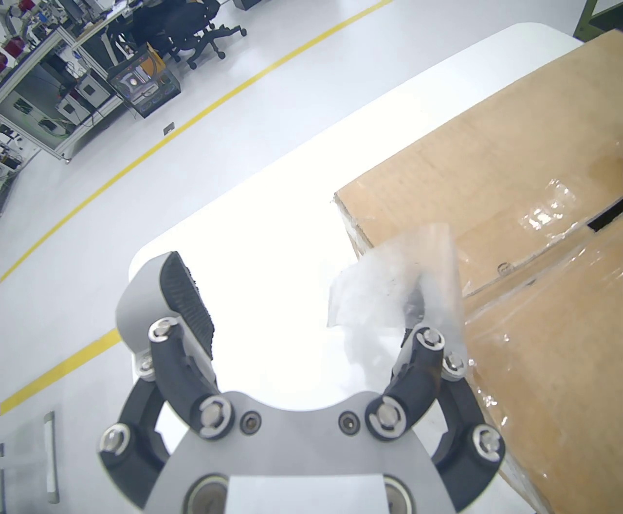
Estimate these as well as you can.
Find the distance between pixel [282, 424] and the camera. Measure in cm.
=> The camera is separated from pixel [282, 424] by 5.8 cm.
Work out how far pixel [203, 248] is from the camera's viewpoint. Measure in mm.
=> The range from the camera to pixel [203, 248] is 443 mm.
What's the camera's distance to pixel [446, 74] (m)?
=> Seen from the camera, pixel [446, 74] lies at a depth of 0.402 m.
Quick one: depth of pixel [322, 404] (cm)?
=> In this image, the depth of pixel [322, 404] is roughly 28.0 cm.
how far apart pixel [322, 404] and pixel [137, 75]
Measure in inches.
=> The 3D distance between pixel [322, 404] and pixel [137, 75] comes to 114.9 in.
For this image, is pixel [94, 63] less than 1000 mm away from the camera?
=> No.
